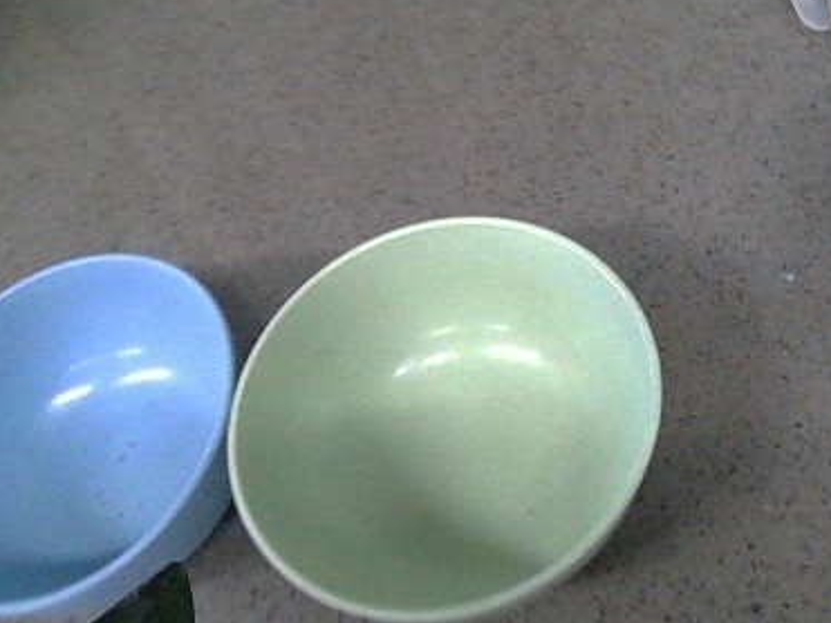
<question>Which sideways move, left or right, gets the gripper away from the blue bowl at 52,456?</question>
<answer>Right</answer>
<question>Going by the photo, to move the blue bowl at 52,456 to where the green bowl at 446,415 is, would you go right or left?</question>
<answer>Right</answer>
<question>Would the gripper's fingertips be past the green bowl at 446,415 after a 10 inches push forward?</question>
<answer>Yes</answer>
